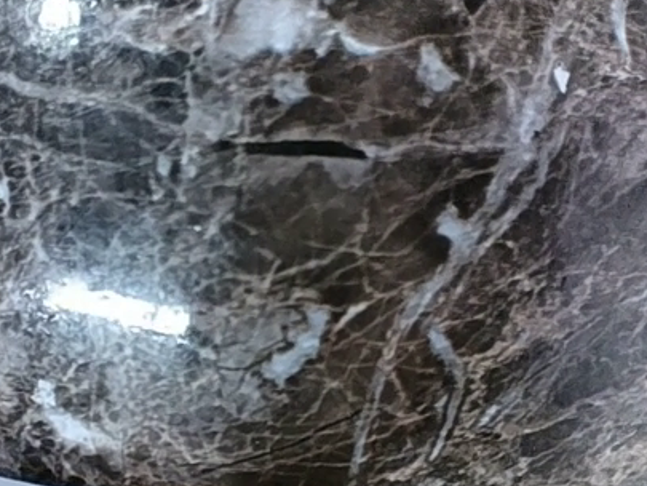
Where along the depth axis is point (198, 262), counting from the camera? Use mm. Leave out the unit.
82
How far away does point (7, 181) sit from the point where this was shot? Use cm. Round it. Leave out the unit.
8
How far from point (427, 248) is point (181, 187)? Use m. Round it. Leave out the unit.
0.04
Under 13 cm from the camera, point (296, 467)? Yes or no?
yes
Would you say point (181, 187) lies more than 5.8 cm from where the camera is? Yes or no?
yes
